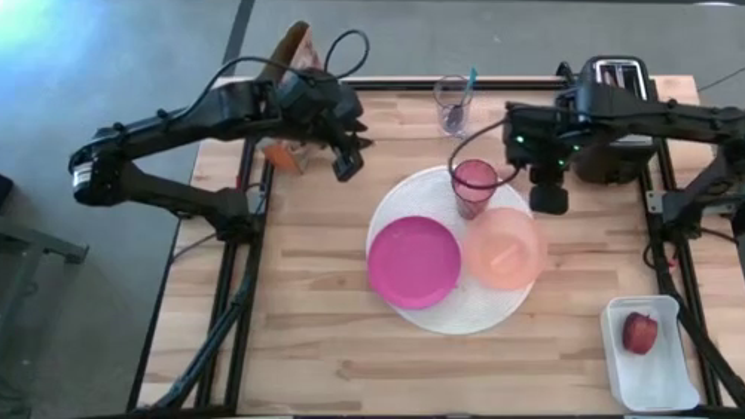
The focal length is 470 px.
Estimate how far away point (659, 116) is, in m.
0.617
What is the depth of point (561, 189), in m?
0.755
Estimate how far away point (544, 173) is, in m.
0.773
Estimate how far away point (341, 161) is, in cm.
75.5
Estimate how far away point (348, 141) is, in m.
0.768
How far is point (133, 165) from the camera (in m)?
0.746
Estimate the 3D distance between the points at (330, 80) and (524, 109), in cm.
28.2
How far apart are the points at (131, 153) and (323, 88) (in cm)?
27.7
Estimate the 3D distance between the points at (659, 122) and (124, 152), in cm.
71.6
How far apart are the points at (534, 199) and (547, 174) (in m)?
0.054
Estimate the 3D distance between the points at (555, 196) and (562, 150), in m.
0.079
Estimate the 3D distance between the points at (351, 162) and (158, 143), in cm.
26.6
